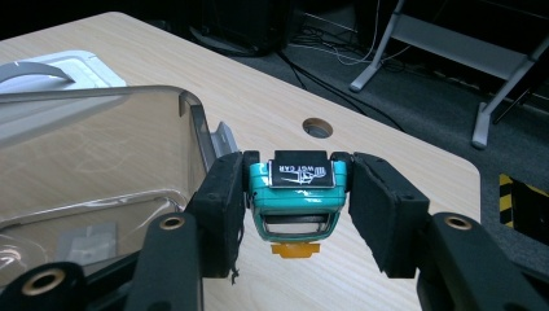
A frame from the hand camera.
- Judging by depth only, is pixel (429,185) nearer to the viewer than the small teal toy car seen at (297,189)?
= No
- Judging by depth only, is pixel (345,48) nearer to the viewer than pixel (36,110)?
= No
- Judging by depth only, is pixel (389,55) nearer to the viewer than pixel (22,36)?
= No
